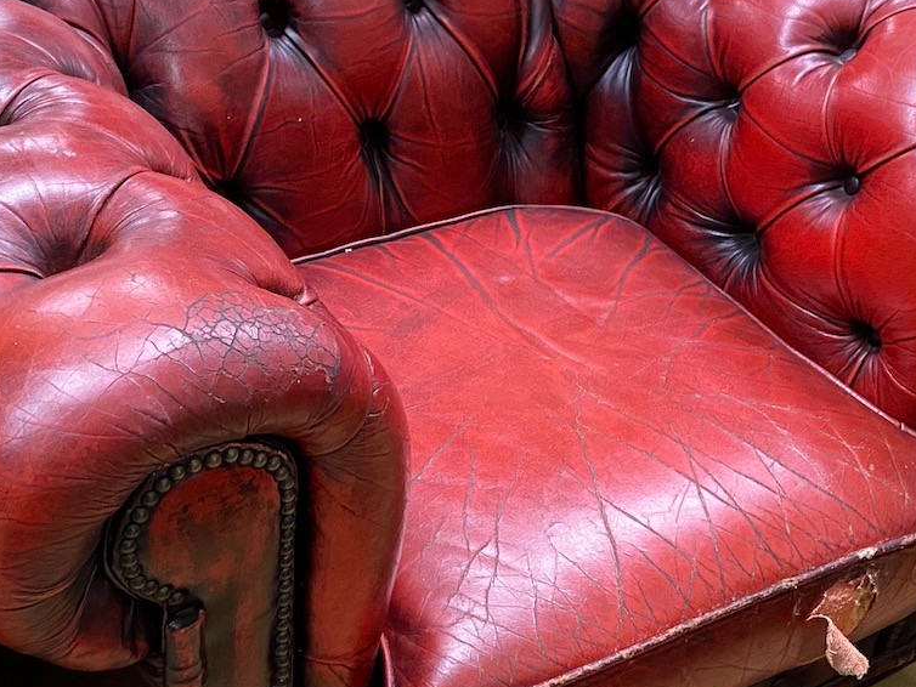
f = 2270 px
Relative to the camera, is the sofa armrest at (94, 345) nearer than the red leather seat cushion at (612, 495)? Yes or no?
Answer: yes
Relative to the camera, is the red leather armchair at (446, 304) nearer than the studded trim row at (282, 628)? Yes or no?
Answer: no
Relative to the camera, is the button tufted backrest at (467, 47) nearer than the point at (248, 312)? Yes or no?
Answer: no
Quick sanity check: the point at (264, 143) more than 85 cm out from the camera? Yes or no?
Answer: yes
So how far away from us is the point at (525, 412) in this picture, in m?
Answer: 1.828 m
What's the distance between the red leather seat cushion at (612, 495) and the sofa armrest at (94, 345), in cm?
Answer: 50.8 cm
